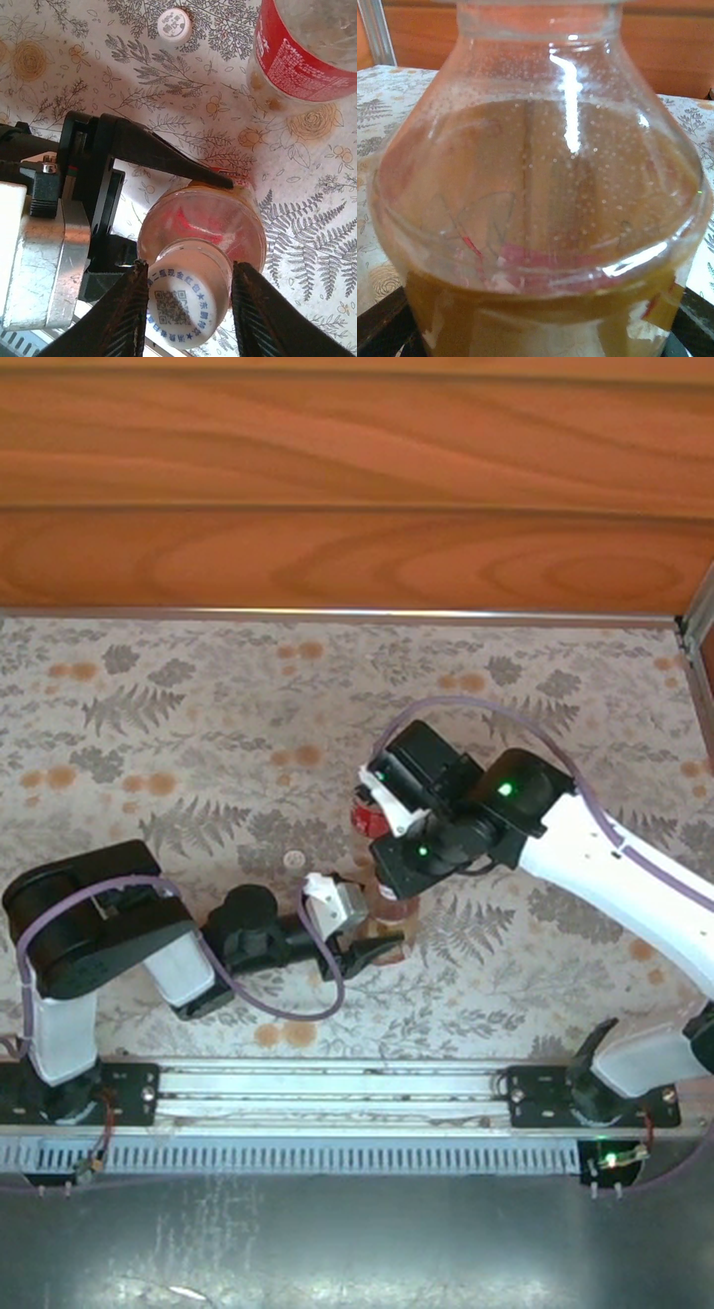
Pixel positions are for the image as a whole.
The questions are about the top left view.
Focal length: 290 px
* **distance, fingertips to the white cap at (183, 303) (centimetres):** 0.8
